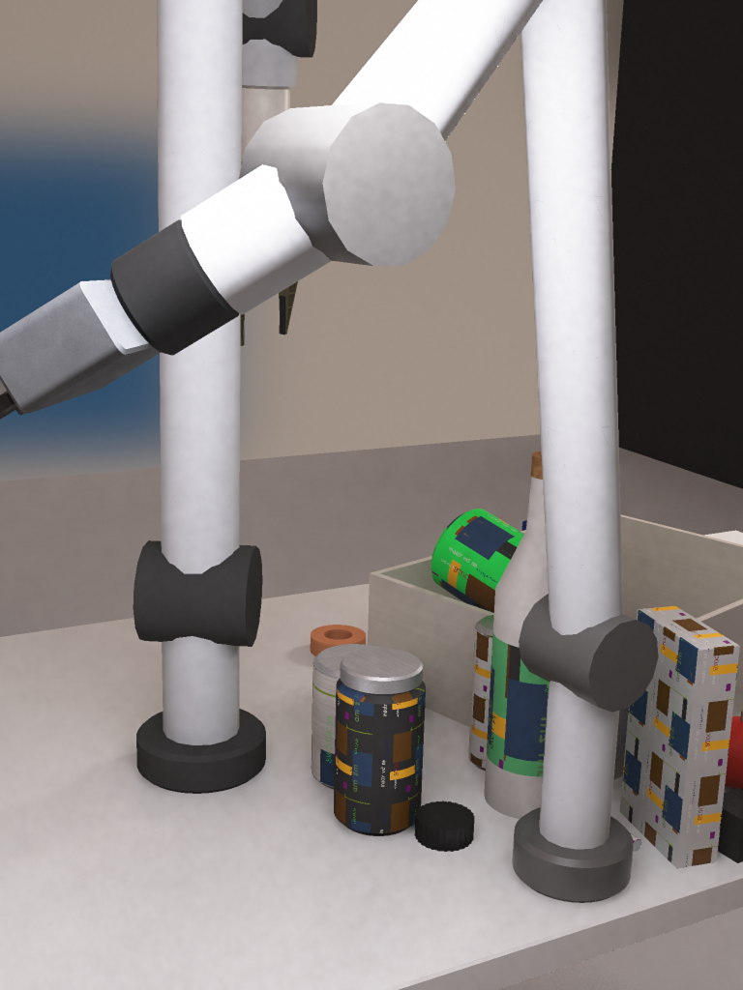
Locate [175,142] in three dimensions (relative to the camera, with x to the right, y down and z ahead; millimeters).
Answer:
(-151, -271, 929)

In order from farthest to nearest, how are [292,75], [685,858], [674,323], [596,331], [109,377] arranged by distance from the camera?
1. [674,323]
2. [292,75]
3. [685,858]
4. [596,331]
5. [109,377]

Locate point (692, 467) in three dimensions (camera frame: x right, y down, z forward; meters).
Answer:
(1.579, -0.136, 5.946)

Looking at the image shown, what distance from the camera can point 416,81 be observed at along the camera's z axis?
1.809ft

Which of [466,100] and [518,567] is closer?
[466,100]

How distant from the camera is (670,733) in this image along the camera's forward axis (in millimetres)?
929

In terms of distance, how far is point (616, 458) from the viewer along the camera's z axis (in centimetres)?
81.9

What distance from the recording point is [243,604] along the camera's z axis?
0.992 meters

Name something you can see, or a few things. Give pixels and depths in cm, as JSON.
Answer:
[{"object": "jar", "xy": [378, 741], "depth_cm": 94.0}, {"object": "cap", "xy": [444, 826], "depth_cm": 95.0}]

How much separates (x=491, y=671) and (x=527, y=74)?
0.481 meters

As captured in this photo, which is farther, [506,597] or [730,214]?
[730,214]

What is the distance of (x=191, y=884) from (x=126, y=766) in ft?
0.660

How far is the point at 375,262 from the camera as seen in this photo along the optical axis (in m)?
0.516

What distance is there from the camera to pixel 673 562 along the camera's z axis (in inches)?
56.41

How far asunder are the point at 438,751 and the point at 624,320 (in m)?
5.501

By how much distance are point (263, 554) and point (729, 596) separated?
3.170 m

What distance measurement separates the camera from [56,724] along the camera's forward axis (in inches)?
45.22

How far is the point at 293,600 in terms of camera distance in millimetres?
1505
